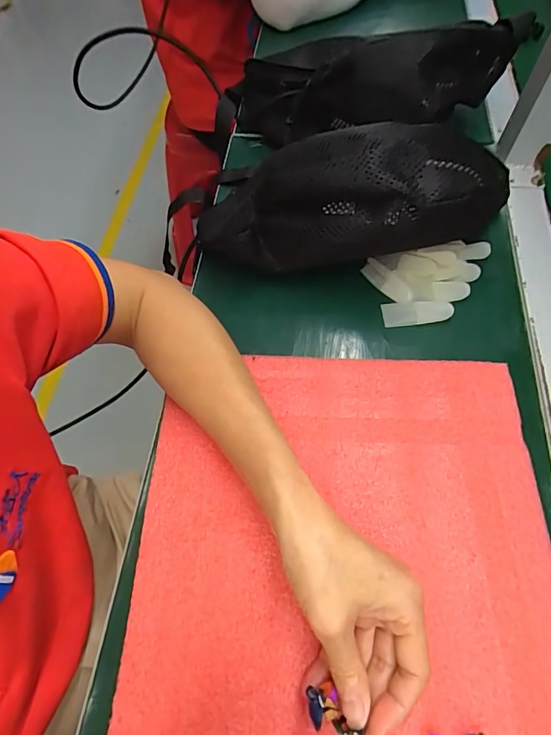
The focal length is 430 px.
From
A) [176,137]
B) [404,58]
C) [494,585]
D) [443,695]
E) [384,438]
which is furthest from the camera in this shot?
[176,137]

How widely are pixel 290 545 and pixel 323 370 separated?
0.512 feet

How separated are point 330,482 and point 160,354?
5.97 inches

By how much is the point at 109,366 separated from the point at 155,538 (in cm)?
46.3

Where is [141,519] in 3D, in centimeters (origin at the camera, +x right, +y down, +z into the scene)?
(-9.4, 10.7, 29.7)

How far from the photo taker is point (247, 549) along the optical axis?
279 millimetres

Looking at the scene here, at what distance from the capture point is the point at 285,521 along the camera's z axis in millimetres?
227

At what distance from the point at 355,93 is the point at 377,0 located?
0.369 meters

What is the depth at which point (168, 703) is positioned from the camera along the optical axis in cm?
23.9

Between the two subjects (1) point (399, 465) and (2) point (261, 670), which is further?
(1) point (399, 465)

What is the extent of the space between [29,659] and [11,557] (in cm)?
7.4

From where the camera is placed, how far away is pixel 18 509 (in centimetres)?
25.1

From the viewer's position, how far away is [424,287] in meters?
0.384

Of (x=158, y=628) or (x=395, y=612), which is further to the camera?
(x=158, y=628)

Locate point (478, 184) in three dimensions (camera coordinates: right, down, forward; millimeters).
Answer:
(147, -132, 315)

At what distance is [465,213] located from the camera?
1.124ft

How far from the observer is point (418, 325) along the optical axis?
37.0cm

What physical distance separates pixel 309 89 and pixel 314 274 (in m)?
0.205

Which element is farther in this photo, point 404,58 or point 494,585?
point 404,58

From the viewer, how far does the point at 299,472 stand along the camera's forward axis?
246mm

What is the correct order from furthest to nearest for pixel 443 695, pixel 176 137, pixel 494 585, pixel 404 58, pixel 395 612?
pixel 176 137 → pixel 404 58 → pixel 494 585 → pixel 443 695 → pixel 395 612

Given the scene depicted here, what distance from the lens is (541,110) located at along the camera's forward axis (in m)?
0.412

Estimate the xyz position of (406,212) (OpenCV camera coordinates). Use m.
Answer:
(0.097, -0.114, 0.322)
